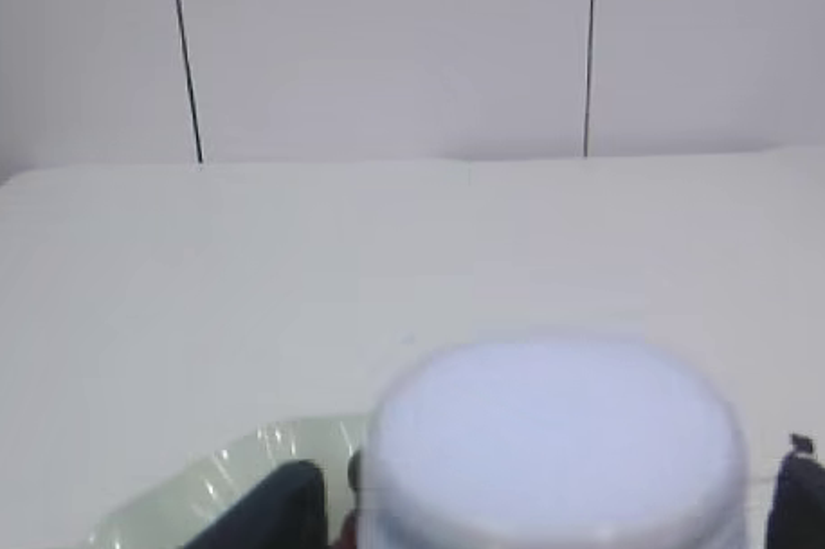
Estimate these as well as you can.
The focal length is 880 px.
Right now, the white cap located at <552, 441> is 4.0 centimetres from the gripper tips.
